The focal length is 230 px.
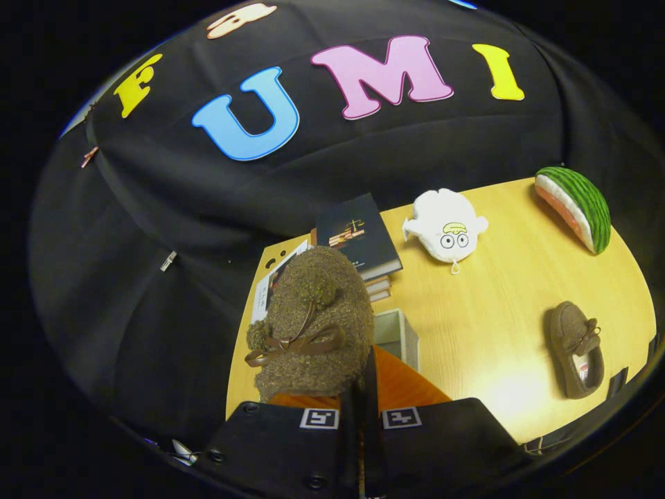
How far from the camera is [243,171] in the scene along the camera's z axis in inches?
26.57

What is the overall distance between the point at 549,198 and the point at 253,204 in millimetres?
915

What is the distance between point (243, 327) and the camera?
626mm

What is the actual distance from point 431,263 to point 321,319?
0.439 m

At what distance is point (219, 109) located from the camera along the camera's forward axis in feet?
1.634

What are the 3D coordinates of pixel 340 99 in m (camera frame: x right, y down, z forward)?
(0.005, -0.483, 0.505)

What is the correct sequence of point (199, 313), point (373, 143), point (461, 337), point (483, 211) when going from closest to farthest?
point (461, 337)
point (483, 211)
point (373, 143)
point (199, 313)

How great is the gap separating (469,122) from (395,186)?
0.374 metres

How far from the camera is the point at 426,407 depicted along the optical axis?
5.9 cm

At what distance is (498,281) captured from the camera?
0.381 metres

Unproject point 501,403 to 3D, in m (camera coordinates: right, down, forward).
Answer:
(0.276, 0.302, 0.211)

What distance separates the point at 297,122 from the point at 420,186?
18.59 inches

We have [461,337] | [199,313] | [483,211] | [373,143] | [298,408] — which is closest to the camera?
[298,408]

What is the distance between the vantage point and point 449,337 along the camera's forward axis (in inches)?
14.16

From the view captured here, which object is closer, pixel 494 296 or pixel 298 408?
pixel 298 408

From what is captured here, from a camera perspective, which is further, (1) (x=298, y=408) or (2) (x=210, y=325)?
(2) (x=210, y=325)

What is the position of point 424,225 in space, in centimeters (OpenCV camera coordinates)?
(19.5, -6.1, 45.8)

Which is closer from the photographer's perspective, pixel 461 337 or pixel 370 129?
pixel 461 337

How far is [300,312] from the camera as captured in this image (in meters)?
0.136

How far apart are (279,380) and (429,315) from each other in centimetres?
39.3

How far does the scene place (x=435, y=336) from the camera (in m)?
0.375

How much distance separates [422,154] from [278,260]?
63.1 cm

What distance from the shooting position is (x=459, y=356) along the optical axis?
0.323m
